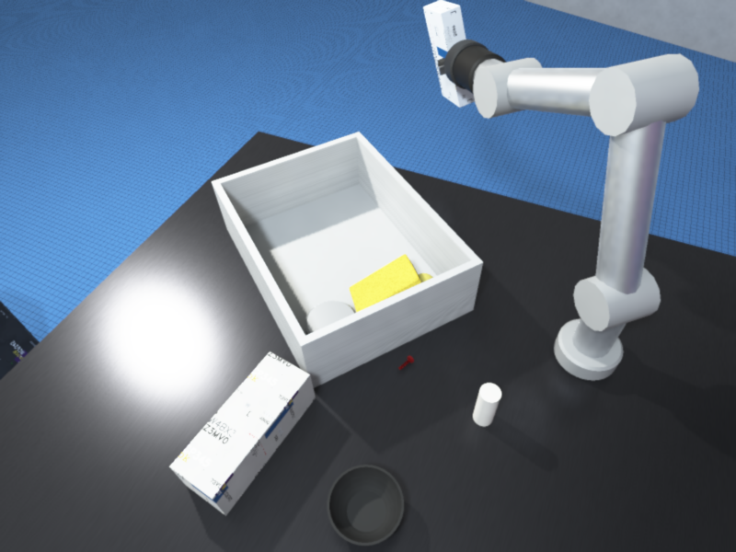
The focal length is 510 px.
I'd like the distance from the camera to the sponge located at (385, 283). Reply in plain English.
The sponge located at (385, 283) sits about 825 mm away.
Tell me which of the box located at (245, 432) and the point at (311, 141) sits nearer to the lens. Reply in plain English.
It's the box located at (245, 432).
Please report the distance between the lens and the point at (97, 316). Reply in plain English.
Approximately 878 mm.
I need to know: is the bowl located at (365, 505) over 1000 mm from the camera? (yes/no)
no
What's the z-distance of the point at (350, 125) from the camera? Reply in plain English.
About 2560 mm from the camera.
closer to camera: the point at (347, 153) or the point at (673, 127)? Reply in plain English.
Going with the point at (347, 153).
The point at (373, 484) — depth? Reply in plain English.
It's about 670 mm away.
